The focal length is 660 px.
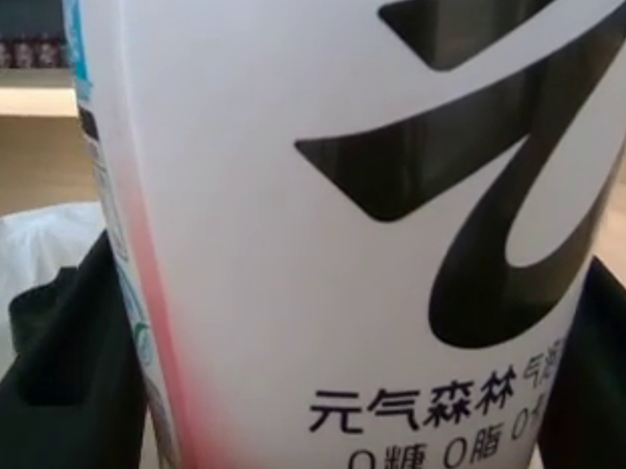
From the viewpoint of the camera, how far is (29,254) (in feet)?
0.928

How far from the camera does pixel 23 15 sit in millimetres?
1840

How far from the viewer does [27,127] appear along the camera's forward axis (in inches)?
22.29

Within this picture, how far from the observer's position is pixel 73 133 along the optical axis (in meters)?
0.565

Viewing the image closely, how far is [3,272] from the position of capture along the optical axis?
0.903 feet
